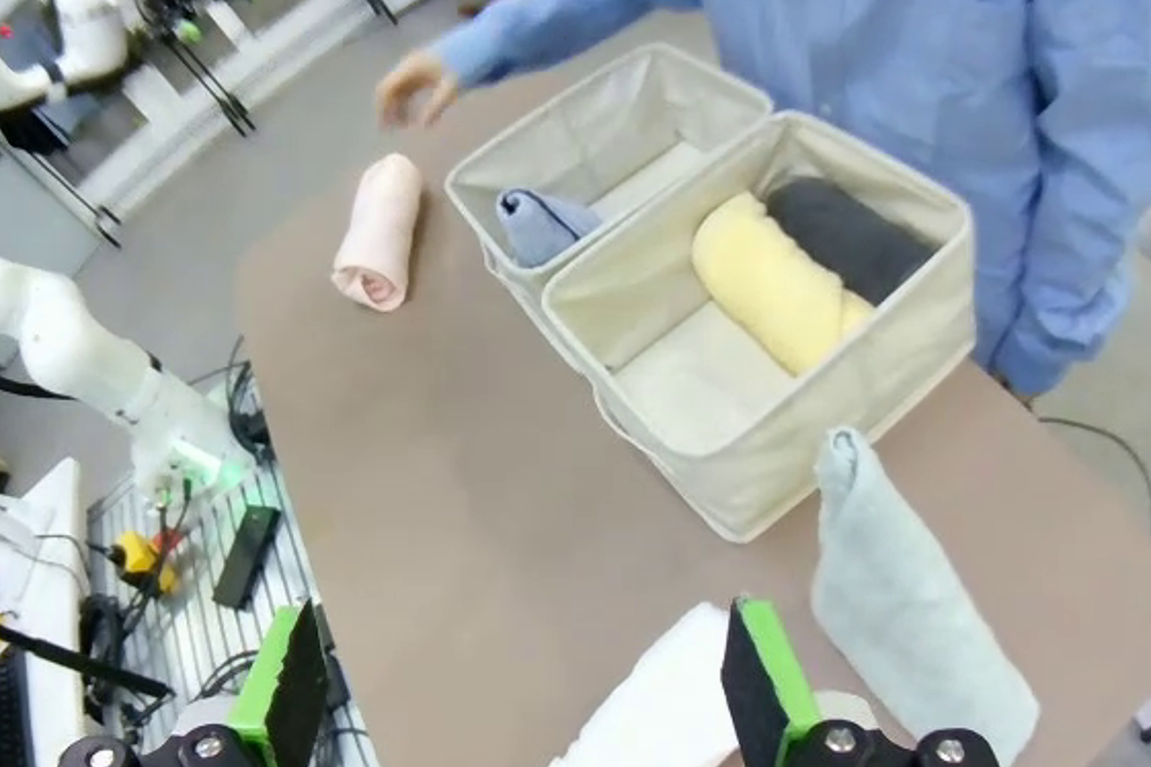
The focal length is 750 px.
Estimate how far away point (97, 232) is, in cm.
417.7
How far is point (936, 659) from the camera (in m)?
0.362
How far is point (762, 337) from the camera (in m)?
0.578
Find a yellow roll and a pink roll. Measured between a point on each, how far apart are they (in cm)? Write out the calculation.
Yellow roll: pixel (797, 306), depth ≈ 54.5 cm
Pink roll: pixel (372, 261), depth ≈ 84.7 cm
Difference in the image plane ≈ 39.4 cm
Depth difference = 84.7 − 54.5 = 30.2 cm
Distance = √(difference in the image plane² + depth difference²) = √(39.4² + 30.2²) = 49.6 cm
